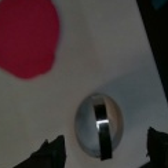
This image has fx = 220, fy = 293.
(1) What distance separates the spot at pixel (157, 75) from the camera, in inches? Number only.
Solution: 10.9
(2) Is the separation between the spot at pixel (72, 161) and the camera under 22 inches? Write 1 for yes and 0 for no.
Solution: 1
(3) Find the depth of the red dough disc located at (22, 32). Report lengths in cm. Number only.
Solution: 26.6
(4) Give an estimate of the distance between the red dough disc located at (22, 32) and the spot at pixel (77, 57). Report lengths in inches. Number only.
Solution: 2.7
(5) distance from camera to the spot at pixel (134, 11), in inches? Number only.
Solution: 11.0
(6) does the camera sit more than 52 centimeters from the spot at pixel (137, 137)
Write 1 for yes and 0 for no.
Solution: 0
